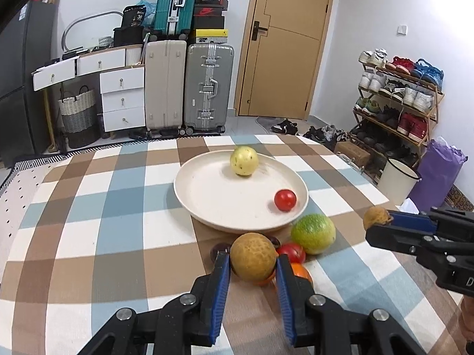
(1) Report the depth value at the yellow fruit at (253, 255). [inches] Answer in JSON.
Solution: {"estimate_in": 4.5}
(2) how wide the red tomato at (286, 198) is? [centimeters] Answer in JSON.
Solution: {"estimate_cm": 4.0}
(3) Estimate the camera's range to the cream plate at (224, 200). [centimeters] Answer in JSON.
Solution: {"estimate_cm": 39.8}
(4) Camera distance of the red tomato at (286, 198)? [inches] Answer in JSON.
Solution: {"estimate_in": 14.9}
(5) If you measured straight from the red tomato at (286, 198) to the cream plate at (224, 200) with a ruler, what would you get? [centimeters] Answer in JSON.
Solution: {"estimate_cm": 11.4}
